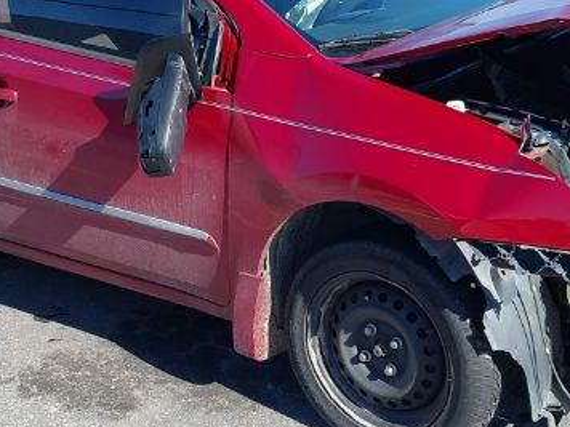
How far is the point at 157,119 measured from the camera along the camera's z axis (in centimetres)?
349

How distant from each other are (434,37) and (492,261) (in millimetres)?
741

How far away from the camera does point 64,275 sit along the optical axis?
17.2 ft

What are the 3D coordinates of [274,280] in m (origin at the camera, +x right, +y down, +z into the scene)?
(-0.03, 0.23, 3.76)

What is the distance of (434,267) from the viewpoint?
134 inches

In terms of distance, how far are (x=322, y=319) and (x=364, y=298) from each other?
18 cm

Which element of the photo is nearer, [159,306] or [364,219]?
[364,219]

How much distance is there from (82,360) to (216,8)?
155cm

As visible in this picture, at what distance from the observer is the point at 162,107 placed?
349cm

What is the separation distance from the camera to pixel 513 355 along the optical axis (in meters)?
3.26

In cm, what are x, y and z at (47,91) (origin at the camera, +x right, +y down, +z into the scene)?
(-86, -44, 406)

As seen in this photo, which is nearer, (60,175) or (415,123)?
(415,123)

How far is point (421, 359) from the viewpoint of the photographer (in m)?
3.54

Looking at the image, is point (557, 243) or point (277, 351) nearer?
point (557, 243)

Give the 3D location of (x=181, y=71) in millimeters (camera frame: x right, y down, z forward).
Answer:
(-323, -445, 3518)

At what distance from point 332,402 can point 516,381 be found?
0.62 meters

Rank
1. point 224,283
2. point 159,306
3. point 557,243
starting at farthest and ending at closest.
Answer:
point 159,306, point 224,283, point 557,243

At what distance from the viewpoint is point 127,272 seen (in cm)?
414

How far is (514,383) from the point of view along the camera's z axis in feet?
11.6

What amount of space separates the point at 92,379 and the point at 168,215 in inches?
31.2

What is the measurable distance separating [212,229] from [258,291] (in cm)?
27

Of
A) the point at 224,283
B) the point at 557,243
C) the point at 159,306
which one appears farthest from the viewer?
the point at 159,306

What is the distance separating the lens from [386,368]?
11.9 ft
